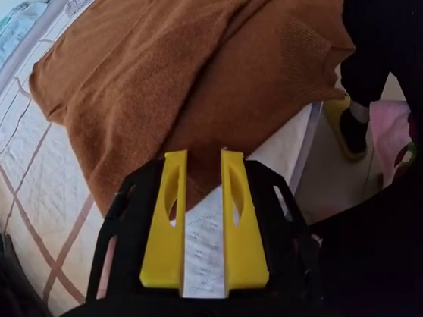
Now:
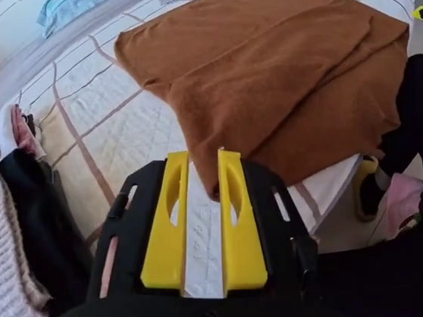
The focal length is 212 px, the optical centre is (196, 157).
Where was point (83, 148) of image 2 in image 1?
[18, 204]
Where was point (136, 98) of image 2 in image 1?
[48, 133]
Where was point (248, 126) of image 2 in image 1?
[139, 128]
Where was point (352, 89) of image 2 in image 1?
[274, 26]
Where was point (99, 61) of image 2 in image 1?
[21, 102]
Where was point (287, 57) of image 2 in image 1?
[176, 20]
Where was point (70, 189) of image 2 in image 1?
[19, 251]
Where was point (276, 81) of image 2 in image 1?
[164, 56]
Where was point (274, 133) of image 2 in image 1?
[176, 124]
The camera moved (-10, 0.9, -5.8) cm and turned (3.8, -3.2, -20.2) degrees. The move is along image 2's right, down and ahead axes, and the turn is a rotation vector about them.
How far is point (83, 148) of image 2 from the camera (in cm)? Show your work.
Match in image 1: (18, 204)
Lens distortion: too large to triangulate
Depth ~ 36.9 cm
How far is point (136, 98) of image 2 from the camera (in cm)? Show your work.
Match in image 1: (48, 133)
Lens distortion: too large to triangulate
Depth ~ 40.1 cm
